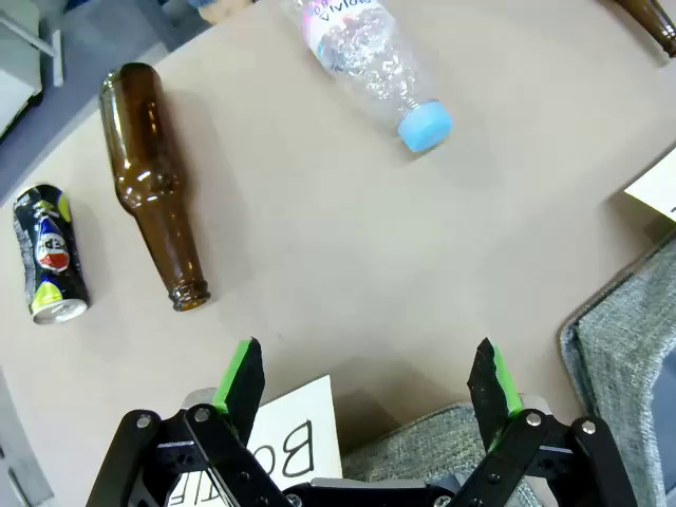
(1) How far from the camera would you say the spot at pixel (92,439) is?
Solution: 9.1 in.
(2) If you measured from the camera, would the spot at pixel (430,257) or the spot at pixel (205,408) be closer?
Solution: The spot at pixel (205,408).
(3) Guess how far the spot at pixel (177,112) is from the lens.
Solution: 10.4 in.
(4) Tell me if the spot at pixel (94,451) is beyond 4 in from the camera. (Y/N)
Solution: Y.
